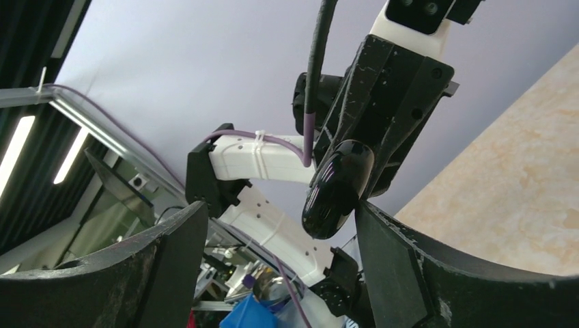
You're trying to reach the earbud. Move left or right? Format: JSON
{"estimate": "right"}
